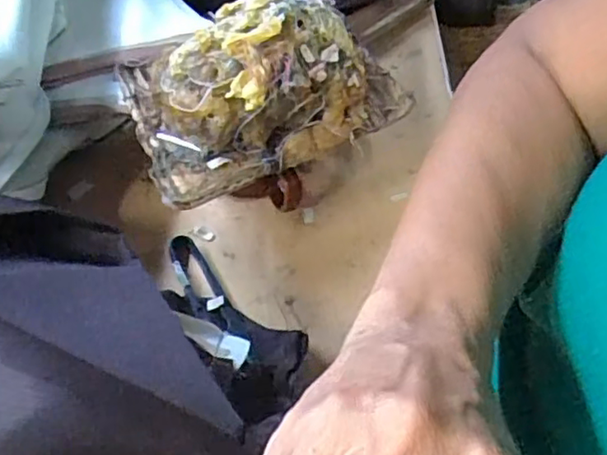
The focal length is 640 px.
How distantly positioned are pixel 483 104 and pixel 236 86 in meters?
0.125

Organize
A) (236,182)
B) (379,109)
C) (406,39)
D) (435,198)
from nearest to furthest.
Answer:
1. (435,198)
2. (236,182)
3. (379,109)
4. (406,39)

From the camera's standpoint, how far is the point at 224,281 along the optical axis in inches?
15.29

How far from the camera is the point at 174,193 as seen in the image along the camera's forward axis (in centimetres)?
33.0

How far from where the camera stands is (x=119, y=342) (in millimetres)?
253

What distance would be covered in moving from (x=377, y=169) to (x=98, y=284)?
23.7cm

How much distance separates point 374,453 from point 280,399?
0.627 ft

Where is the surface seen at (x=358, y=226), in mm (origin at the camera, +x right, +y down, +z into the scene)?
(36, -1, 427)

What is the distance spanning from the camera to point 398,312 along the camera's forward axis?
22.4 cm

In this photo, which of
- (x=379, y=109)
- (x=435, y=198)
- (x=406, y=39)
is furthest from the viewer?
(x=406, y=39)

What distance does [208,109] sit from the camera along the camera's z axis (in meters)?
0.329

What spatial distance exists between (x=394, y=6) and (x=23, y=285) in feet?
1.334

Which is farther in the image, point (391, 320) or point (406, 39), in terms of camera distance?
point (406, 39)

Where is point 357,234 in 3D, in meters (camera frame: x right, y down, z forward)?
(0.035, 0.004, 0.423)

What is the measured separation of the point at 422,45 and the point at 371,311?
14.72 inches

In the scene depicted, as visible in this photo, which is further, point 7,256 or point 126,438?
point 7,256

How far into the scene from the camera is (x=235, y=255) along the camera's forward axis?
0.399 m

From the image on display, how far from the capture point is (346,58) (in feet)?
1.174

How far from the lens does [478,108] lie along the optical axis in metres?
0.298

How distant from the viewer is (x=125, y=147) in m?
0.449

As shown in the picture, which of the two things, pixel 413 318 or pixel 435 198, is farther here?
pixel 435 198

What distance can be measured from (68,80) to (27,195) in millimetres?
94

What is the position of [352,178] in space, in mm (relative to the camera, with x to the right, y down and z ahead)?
(34, -35, 447)
